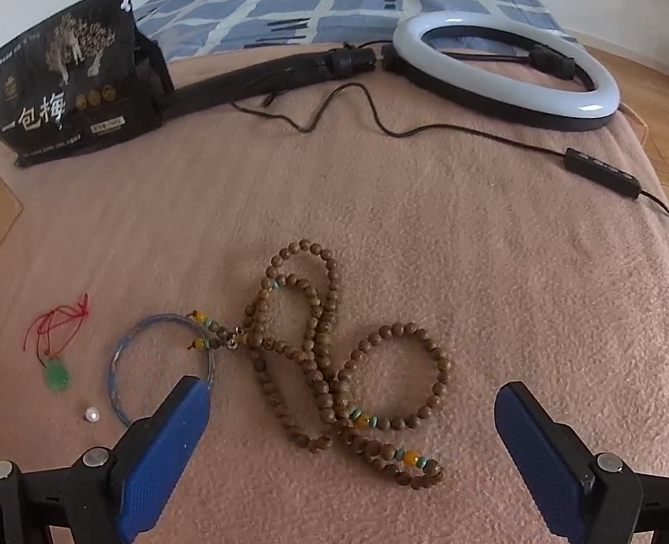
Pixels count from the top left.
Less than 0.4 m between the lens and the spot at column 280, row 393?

yes

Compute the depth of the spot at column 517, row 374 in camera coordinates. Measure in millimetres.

168

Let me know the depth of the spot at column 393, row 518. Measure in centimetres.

13.9

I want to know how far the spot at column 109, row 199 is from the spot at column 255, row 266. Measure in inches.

6.3

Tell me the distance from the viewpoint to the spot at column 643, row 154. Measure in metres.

0.260

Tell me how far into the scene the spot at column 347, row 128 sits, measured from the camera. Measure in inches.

11.1

